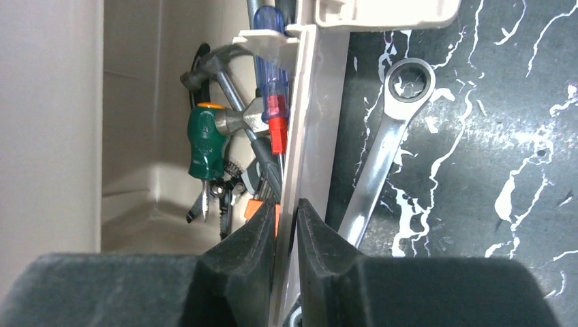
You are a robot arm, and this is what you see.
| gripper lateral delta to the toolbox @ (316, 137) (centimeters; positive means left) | -1.8 |
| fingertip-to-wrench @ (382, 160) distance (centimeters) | 9.2 |
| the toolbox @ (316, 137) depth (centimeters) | 17.1 |
